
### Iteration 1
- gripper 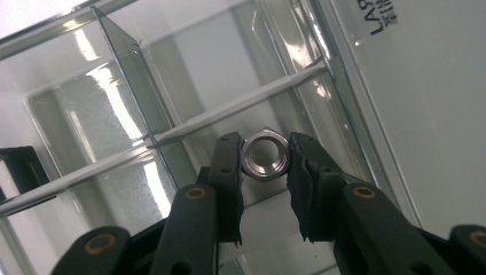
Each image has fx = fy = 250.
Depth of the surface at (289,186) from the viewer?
Approximately 9.8 cm


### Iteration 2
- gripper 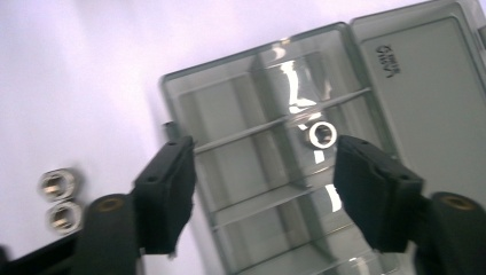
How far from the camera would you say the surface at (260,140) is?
Approximately 19.7 cm

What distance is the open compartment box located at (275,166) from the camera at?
Approximately 19.6 cm

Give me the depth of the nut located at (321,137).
Approximately 19.5 cm

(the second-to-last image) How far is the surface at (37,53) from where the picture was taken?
Approximately 12.0 cm

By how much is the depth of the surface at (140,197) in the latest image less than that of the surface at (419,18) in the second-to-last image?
5.3 cm

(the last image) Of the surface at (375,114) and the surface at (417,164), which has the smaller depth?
The surface at (375,114)

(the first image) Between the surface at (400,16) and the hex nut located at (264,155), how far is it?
Approximately 9.4 cm

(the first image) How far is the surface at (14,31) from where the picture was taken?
Approximately 11.8 cm

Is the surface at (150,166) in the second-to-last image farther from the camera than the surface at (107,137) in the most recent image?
Nope

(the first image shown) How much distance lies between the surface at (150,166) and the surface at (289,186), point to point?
Approximately 7.0 cm

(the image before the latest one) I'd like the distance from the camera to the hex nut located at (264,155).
Approximately 11.5 cm

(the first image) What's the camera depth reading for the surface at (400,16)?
Approximately 11.9 cm

